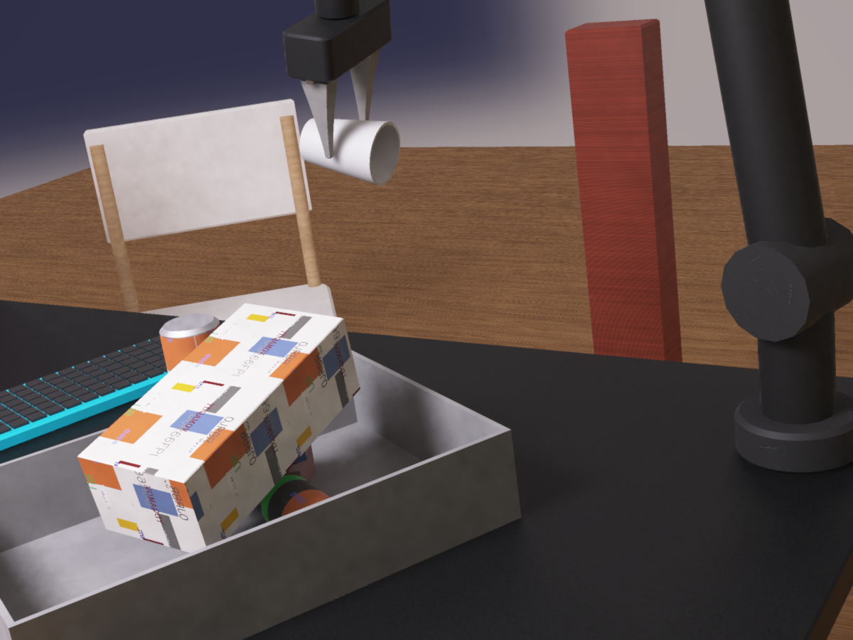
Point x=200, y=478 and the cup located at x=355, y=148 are 1.7 feet apart.
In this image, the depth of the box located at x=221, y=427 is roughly 2.9 feet.
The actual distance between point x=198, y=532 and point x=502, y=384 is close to 1.5 feet.
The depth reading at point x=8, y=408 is 4.2 feet.
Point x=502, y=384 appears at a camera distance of 4.0 feet.
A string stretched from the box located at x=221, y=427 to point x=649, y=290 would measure 4.4 feet.
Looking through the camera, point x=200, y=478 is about 2.8 feet away.
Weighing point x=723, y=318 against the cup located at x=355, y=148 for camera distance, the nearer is the cup located at x=355, y=148.
